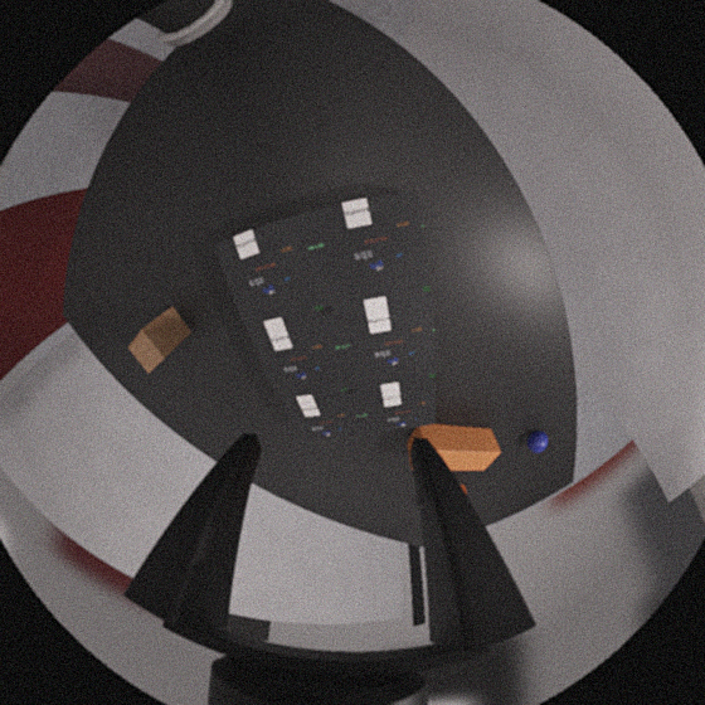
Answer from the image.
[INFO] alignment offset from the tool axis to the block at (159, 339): left 0.20 metres, up 0.01 metres
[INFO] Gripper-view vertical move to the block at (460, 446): down
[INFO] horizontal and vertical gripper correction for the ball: right 0.32 metres, down 0.19 metres
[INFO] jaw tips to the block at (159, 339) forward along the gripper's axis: 0.11 metres
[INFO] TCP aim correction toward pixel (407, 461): right 0.10 metres, down 0.25 metres
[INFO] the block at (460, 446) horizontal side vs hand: right
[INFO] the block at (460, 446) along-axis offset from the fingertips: 0.11 metres
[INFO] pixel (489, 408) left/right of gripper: right
